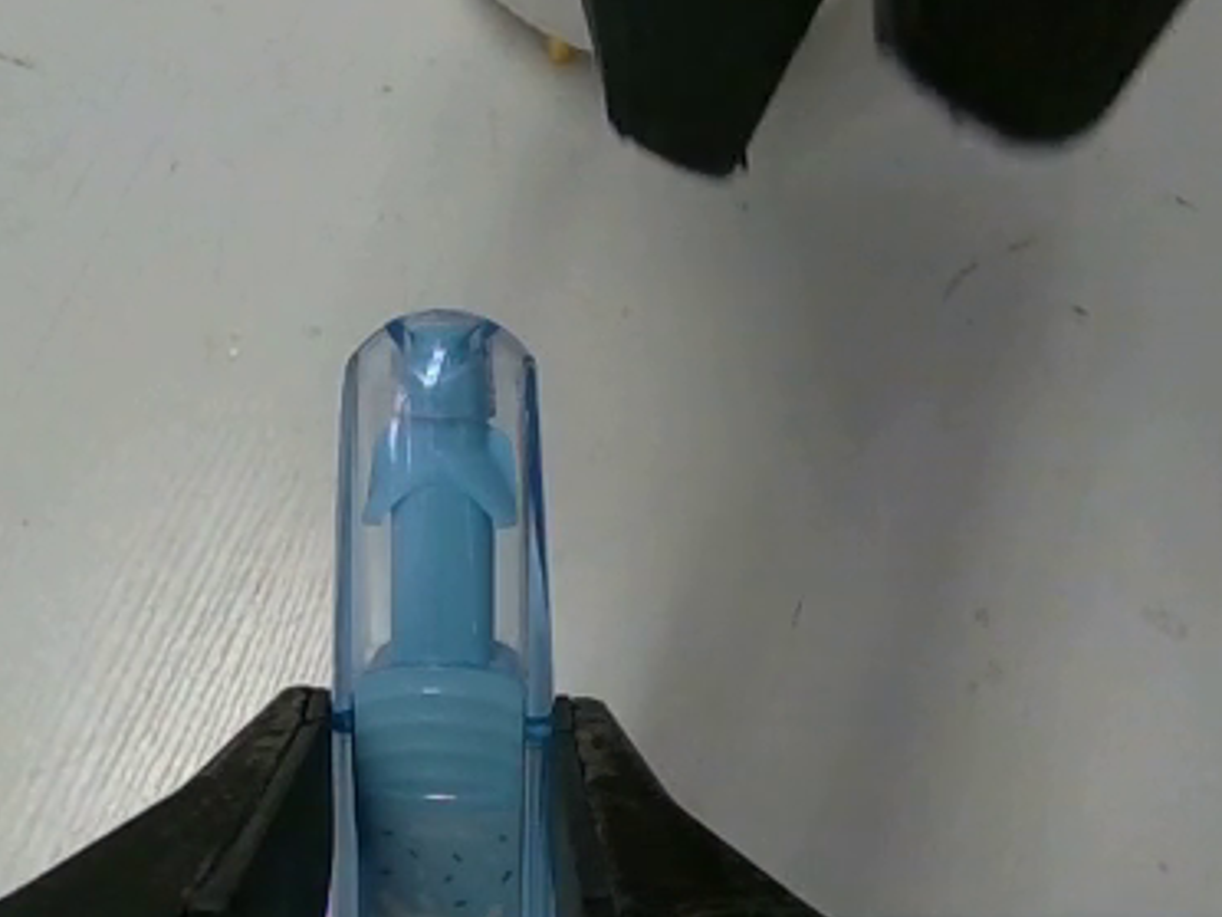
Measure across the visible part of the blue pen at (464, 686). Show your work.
Actual size ~ 2.4 cm
Endpoints: (333, 686), (550, 686)
Apparent size = 550 - 333 = 217 px
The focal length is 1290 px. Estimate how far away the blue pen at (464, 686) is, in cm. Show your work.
Distance = focal length * actual size / apparent size = 1290 * 2.4 / 217 = 14.3 cm
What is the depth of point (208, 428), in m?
0.37
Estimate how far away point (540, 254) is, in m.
0.38
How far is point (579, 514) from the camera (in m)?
0.36
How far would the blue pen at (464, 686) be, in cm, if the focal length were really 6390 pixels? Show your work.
Distance = focal length * actual size / apparent size = 6390 * 2.4 / 217 = 70.7 cm
